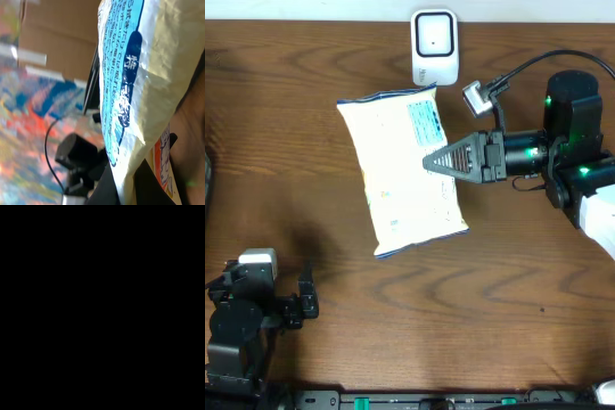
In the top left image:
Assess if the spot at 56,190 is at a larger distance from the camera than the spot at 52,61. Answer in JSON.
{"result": true}
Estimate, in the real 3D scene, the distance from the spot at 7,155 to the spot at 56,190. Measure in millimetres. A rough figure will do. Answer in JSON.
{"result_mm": 427}
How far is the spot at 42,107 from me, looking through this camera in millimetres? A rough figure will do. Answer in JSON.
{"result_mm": 1035}
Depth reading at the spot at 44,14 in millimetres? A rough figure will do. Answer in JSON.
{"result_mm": 787}
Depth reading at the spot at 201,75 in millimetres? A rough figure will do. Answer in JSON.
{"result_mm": 473}
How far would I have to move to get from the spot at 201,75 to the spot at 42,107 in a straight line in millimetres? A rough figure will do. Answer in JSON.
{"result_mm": 818}
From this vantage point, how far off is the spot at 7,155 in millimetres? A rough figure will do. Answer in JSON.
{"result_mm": 1220}
